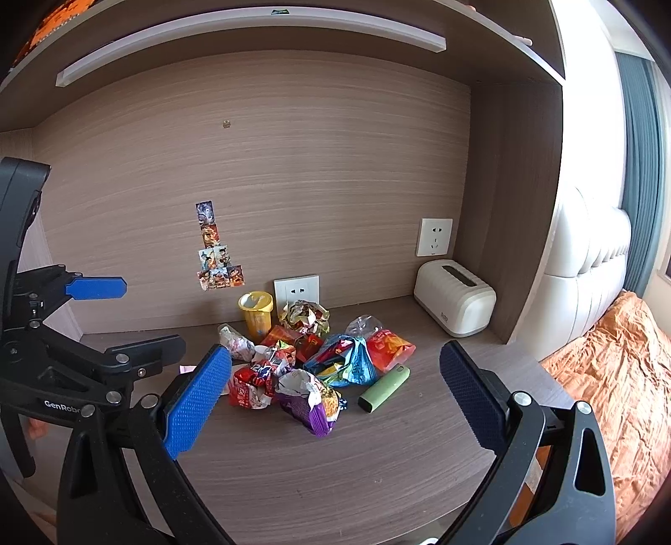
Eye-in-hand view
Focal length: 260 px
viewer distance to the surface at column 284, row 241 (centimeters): 43.4
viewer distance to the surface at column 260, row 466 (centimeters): 23.5
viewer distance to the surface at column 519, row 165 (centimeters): 33.6
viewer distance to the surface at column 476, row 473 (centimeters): 21.3
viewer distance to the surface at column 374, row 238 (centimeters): 48.0
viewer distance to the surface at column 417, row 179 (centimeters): 44.6
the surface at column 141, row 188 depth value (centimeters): 31.4
